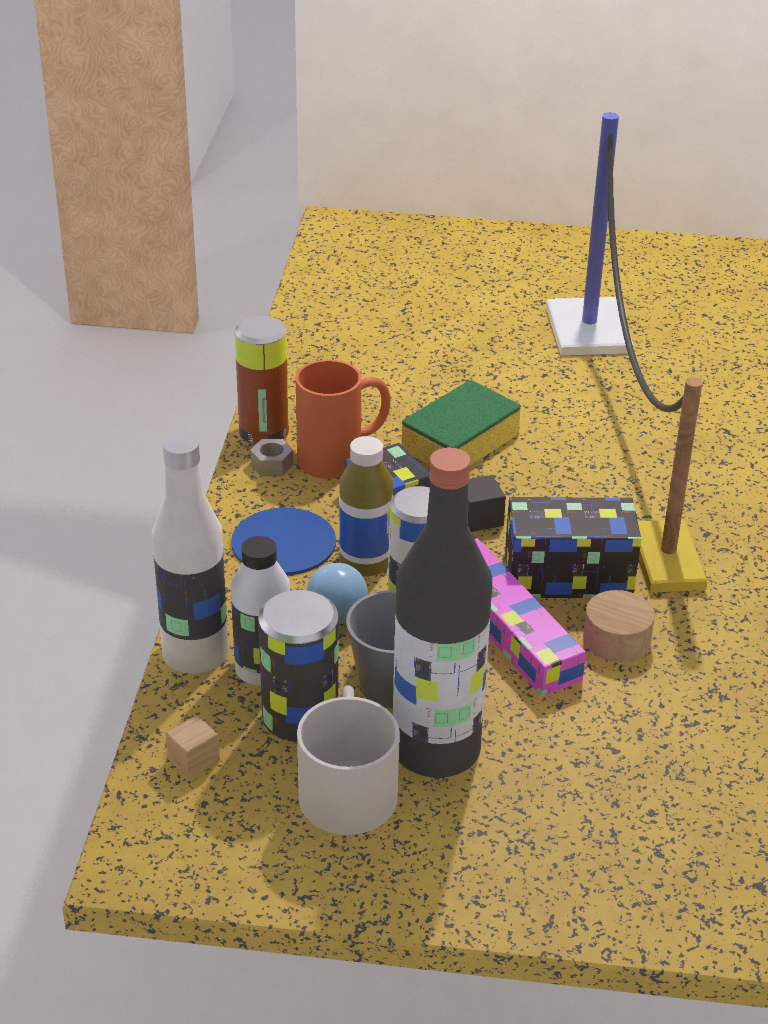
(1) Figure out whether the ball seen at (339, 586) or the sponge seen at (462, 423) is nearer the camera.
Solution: ball
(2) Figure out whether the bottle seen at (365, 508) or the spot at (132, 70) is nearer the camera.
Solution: bottle seen at (365, 508)
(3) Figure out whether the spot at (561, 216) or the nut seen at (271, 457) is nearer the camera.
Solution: nut seen at (271, 457)
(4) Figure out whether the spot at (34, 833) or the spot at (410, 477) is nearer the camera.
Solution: spot at (410, 477)
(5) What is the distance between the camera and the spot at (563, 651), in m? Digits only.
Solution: 1.49
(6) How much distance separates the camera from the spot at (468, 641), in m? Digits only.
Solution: 1.33
